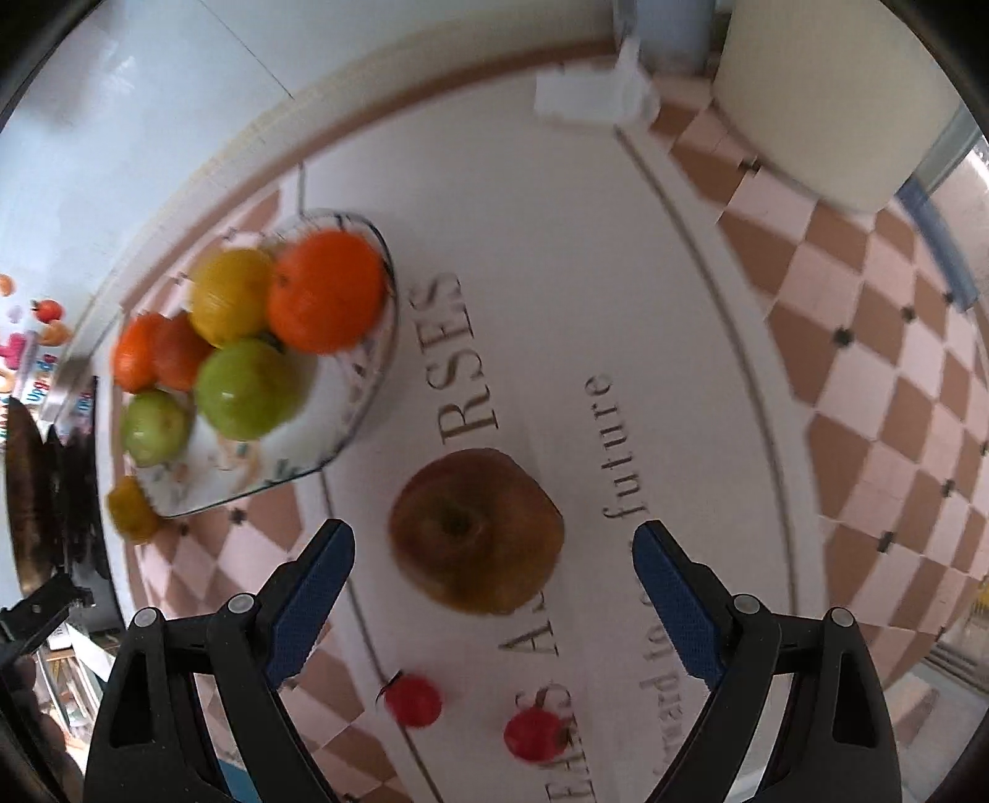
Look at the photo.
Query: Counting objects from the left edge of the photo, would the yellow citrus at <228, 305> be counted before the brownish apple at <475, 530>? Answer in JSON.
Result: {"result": "yes"}
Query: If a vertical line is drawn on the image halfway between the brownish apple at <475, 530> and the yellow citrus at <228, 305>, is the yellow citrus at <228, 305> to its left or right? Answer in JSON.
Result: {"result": "left"}
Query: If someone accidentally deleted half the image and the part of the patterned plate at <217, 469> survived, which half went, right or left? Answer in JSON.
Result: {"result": "right"}
